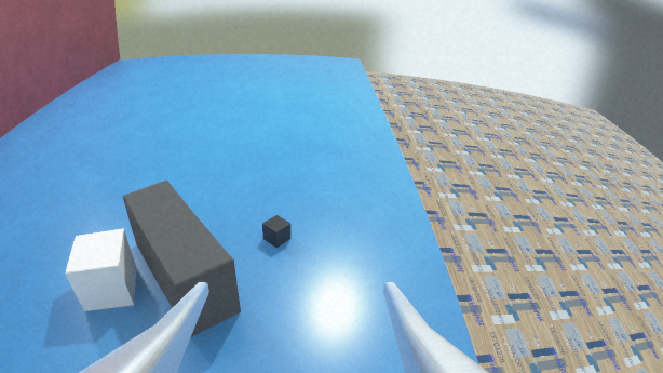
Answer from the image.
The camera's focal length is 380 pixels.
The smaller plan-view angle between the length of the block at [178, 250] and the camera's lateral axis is 49 degrees.
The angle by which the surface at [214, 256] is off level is 0 degrees.
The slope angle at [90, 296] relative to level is 90 degrees.
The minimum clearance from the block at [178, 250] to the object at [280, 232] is 0.064 meters.
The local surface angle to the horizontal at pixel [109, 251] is 0 degrees.
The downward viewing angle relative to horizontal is 32 degrees.
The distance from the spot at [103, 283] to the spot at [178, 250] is 0.074 meters.
